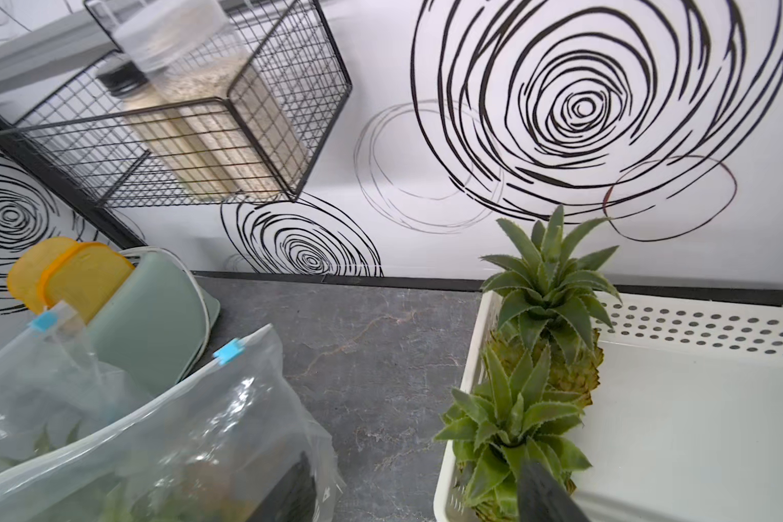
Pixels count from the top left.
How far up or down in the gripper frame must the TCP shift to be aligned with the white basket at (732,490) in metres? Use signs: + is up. -0.217
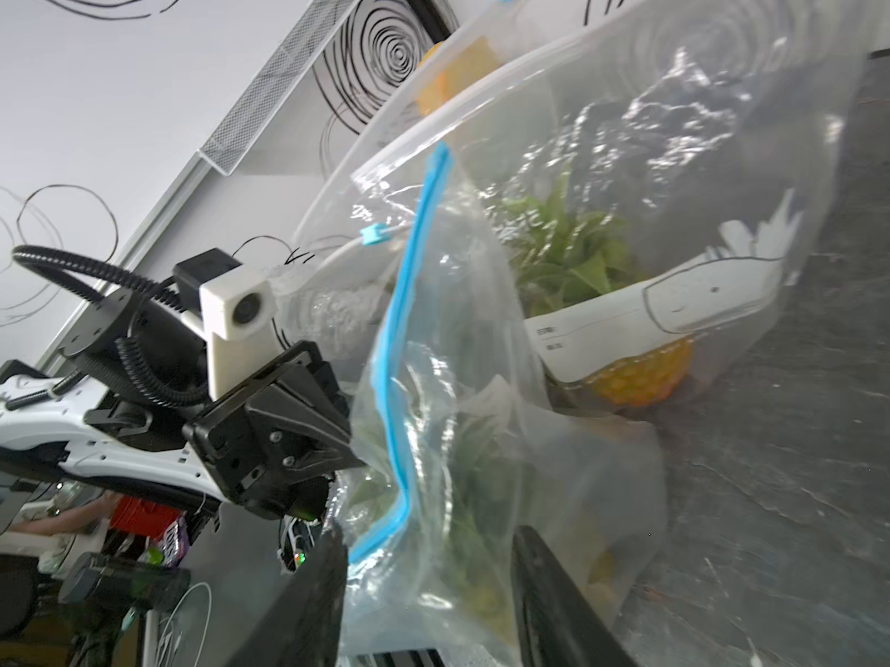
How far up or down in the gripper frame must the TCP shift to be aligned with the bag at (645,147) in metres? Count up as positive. 0.082
